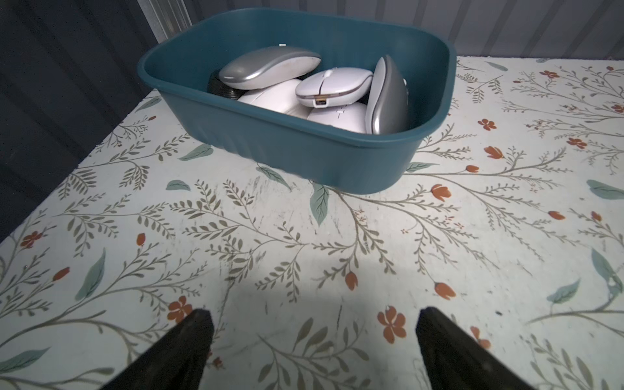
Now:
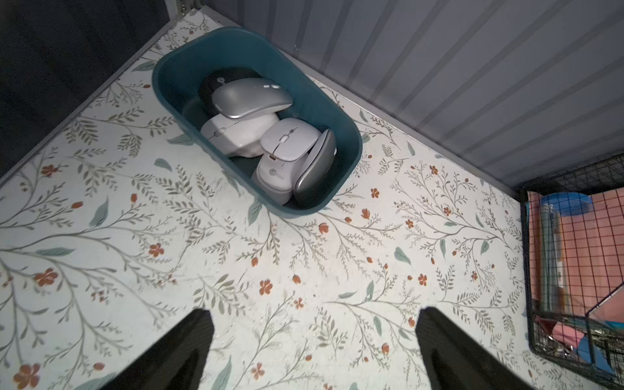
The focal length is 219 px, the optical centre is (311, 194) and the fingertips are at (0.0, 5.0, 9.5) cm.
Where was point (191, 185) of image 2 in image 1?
[219, 198]
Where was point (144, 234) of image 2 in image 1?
[158, 289]
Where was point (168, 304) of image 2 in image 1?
out of view
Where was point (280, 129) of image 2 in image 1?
[317, 75]
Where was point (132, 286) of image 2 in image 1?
out of view
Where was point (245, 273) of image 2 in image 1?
[342, 307]
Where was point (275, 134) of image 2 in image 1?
[313, 79]
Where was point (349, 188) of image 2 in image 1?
[445, 131]
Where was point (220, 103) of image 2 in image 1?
[228, 74]
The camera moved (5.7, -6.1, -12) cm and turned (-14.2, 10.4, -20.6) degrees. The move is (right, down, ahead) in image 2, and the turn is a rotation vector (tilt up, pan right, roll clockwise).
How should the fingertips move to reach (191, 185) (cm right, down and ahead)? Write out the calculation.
Same point in image 1: (219, 198)
Lens distortion: small
Corrected for the turn = (219, 198) rotated by (14.2, -10.4, 20.6) degrees = (178, 95)
Shift in y = 95 - 185 = -90 px
Pixels from centre = 95 - 194 = -99 px
Depth = (focal length * move down - pixels from centre * move ahead) / shift = (219 * (-6.1) - (-99) * (-12)) / (-90) = (-1335.9 - 1188) / (-90) = -2523.9 / (-90) = 28.0 cm
Right of the camera = (x - centre x) * depth / focal length = (191 - 311) * 28.0 / 219 = -15.3 cm
Down from the camera = (y - centre y) * depth / focal length = (185 - 194) * 28.0 / 219 = -1.2 cm
Offset = (right, down, depth) - fingertips = (-15.3, -1.2, 28.0) - (0.0, 5.0, 9.5) = (-15.3, -6.2, 18.5) cm
Between the fingers? no
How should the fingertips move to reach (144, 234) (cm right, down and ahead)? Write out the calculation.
Same point in image 1: (158, 289)
Lens distortion: small
Corrected for the turn = (158, 289) rotated by (14.2, -10.4, 20.6) degrees = (81, 168)
Shift in y = 168 - 234 = -66 px
Pixels from centre = 168 - 194 = -26 px
Depth = (focal length * move down - pixels from centre * move ahead) / shift = (219 * (-6.1) - (-26) * (-12)) / (-66) = (-1335.9 - 312) / (-66) = -1647.9 / (-66) = 25.0 cm
Right of the camera ≈ -19.2 cm
Down from the camera ≈ 4.3 cm
Offset = (right, down, depth) - fingertips = (-19.2, 4.3, 25.0) - (0.0, 5.0, 9.5) = (-19.2, -0.7, 15.5) cm
Between the fingers? no
